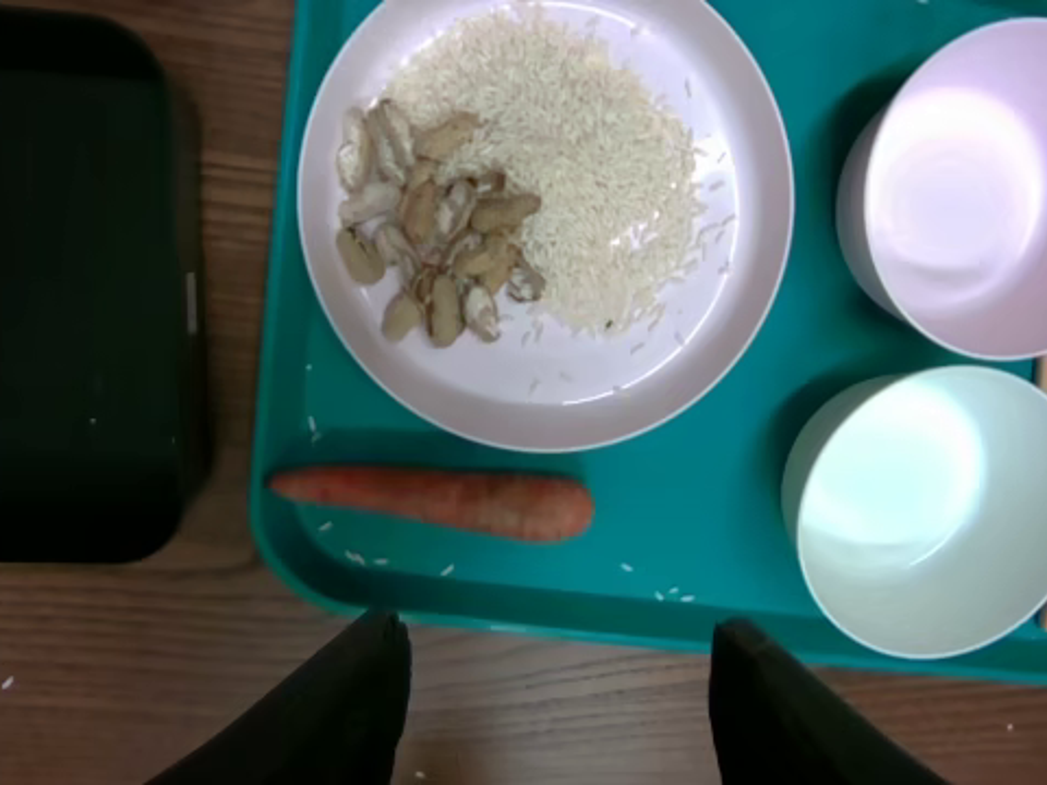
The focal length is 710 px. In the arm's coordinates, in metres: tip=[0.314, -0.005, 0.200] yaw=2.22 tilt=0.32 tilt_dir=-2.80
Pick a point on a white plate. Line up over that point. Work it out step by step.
White plate: at (563, 393)
Going straight down, the gripper lands at: (513, 401)
Gap right in the image ≈ 0.021 m
Gap up in the image ≈ 0.003 m
Image right, in the arm's axes = (cos(yaw), sin(yaw)) = (cos(2.22), sin(2.22)) = (-0.605, 0.797)
Image up, in the arm's axes = (-sin(yaw), cos(yaw)) = (-0.797, -0.605)
Move = gap right · image right + gap up · image up = 0.021 · (-0.605, 0.797) + 0.003 · (-0.797, -0.605) = (-0.015, 0.015) m
New position = tip + move = (0.314, -0.005) + (-0.015, 0.015) = (0.299, 0.010) m
Length of the move = √((-0.015)² + 0.015²) = 0.021 m
Lined up before moving (within 0.02 m)? 0.021 ≥ 0.02, so no
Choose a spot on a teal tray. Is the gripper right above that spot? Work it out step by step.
Teal tray: at (683, 482)
Going straight down, the gripper lands at: (513, 401)
Gap right in the image ≈ 0.074 m
Gap up in the image ≈ -0.038 m
Image right, in the arm's axes = (cos(yaw), sin(yaw)) = (cos(2.22), sin(2.22)) = (-0.605, 0.797)
Image up, in the arm's axes = (-sin(yaw), cos(yaw)) = (-0.797, -0.605)
Move = gap right · image right + gap up · image up = 0.074 · (-0.605, 0.797) + (-0.038) · (-0.797, -0.605) = (-0.014, 0.082) m
New position = tip + move = (0.314, -0.005) + (-0.014, 0.082) = (0.300, 0.077) m
Length of the move = √((-0.014)² + 0.082²) = 0.083 m
Lined up (within 0.02 m)? 0.083 ≥ 0.02, so no
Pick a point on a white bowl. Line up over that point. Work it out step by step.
White bowl: at (936, 472)
Going straight down, the gripper lands at: (513, 401)
Gap right in the image ≈ 0.191 m
Gap up in the image ≈ -0.034 m
Image right, in the arm's axes = (cos(yaw), sin(yaw)) = (cos(2.22), sin(2.22)) = (-0.605, 0.797)
Image up, in the arm's axes = (-sin(yaw), cos(yaw)) = (-0.797, -0.605)
Move = gap right · image right + gap up · image up = 0.191 · (-0.605, 0.797) + (-0.034) · (-0.797, -0.605) = (-0.088, 0.173) m
New position = tip + move = (0.314, -0.005) + (-0.088, 0.173) = (0.226, 0.168) m
Length of the move = √((-0.088)² + 0.173²) = 0.194 m
Lined up before moving (within 0.02 m)? 0.194 ≥ 0.02, so no
